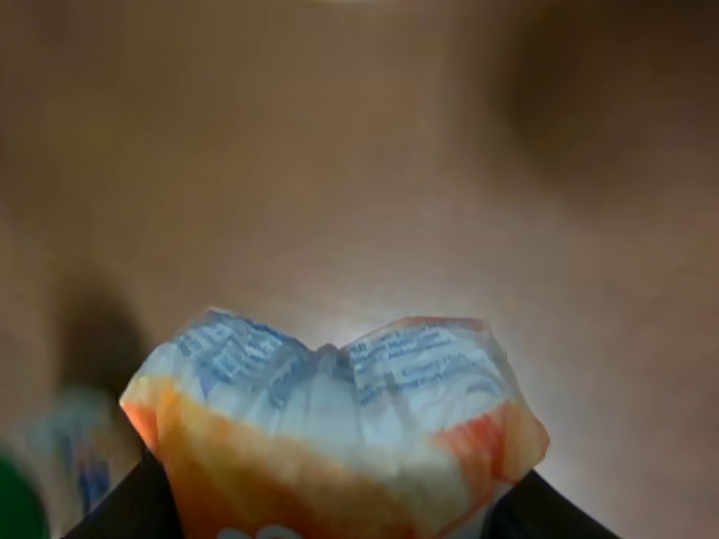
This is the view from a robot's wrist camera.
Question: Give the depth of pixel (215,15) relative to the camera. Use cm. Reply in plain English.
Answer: 20.5 centimeters from the camera.

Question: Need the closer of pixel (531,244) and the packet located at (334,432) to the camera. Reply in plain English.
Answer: The packet located at (334,432) is nearer.

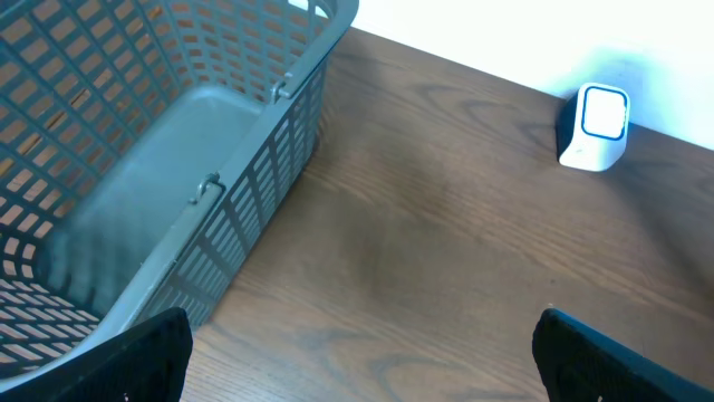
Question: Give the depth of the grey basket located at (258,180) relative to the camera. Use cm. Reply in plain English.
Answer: 34.5 centimeters from the camera.

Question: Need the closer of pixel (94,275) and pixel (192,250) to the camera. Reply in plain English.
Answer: Pixel (192,250) is nearer.

